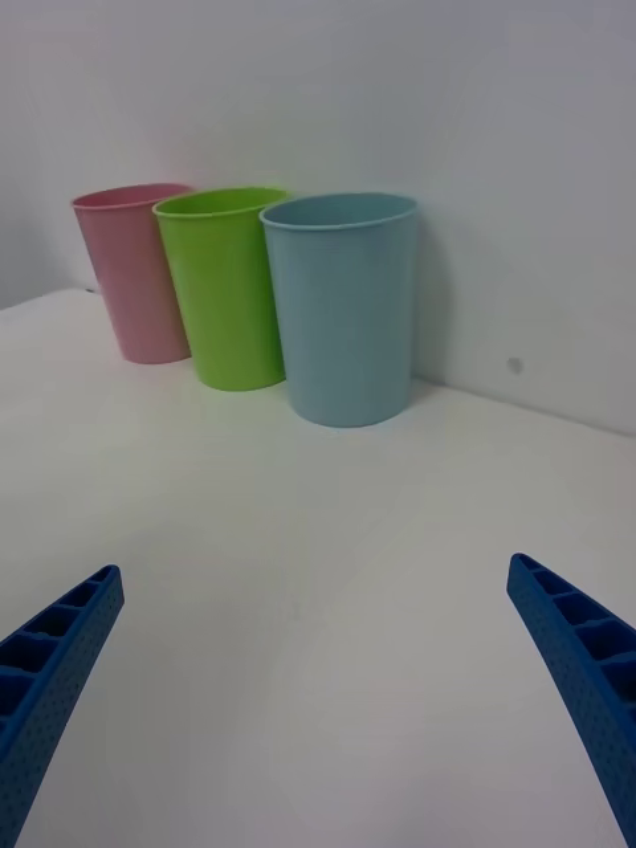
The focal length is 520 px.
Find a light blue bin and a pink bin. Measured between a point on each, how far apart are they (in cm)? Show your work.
Light blue bin: pixel (343, 286), depth ≈ 49.8 cm
Pink bin: pixel (122, 236), depth ≈ 65.9 cm
Offset across the image ≈ 29.3 cm
Depth offset = 65.9 - 49.8 = 16.1 cm
Total distance = √(offset across the image² + depth offset²) = √(29.3² + 16.1²) = 33.4 cm
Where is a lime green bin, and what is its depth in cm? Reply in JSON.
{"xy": [217, 257], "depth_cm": 57.4}
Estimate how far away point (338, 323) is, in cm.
52.2
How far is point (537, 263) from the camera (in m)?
0.517
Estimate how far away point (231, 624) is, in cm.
38.5
